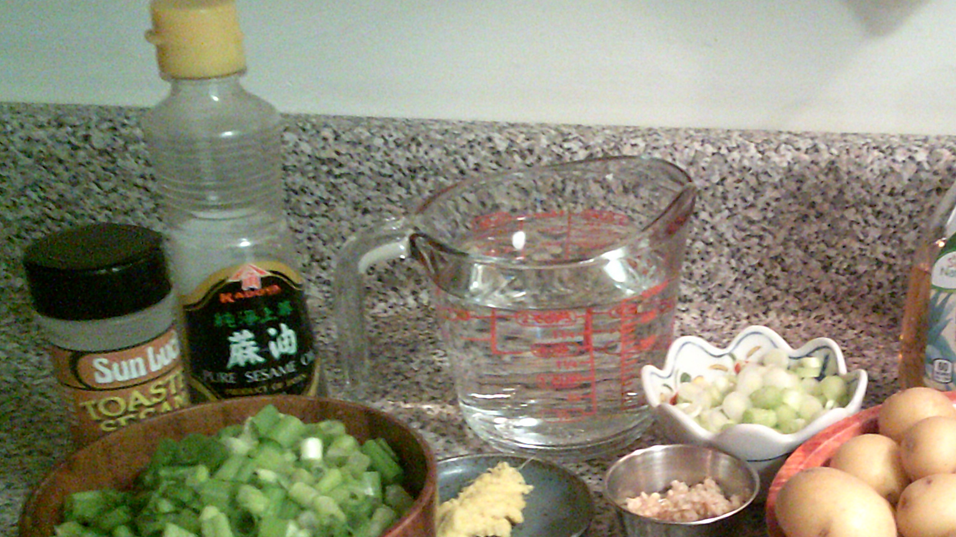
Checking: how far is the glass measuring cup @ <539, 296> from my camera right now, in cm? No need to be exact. 77 cm
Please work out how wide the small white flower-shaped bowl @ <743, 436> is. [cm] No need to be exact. 10 cm
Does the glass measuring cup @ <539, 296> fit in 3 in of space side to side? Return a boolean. False
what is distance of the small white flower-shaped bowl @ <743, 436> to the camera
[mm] 703 mm
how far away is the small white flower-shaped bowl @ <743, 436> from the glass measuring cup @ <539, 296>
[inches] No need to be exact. 5 in
